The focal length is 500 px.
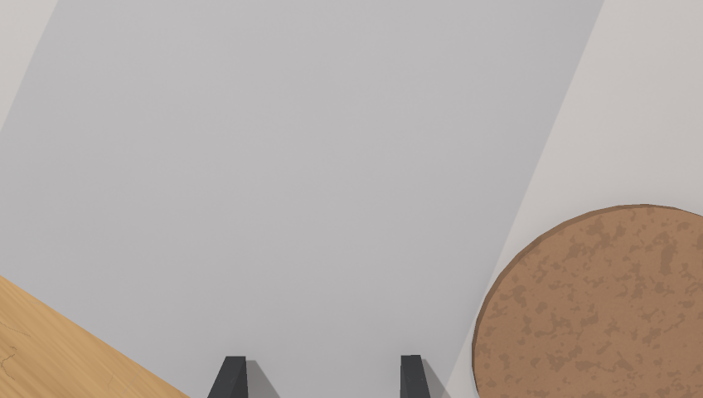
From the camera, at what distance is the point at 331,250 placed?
0.15 metres

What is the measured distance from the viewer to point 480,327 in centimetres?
15.2

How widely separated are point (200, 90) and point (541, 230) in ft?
0.35

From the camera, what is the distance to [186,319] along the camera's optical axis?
0.16 m

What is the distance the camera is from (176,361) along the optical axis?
0.16 metres

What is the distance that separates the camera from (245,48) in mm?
137

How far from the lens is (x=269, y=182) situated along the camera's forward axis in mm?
146

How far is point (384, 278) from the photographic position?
15.3 cm

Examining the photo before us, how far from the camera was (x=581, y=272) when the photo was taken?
0.483ft

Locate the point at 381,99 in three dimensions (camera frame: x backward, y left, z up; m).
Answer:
(-0.140, -0.008, 0.028)

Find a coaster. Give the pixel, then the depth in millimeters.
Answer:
(598, 310), 150 millimeters

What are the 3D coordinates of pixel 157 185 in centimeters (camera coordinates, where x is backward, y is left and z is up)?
(-14.7, 5.7, 0.4)

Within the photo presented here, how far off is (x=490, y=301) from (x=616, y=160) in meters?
0.05
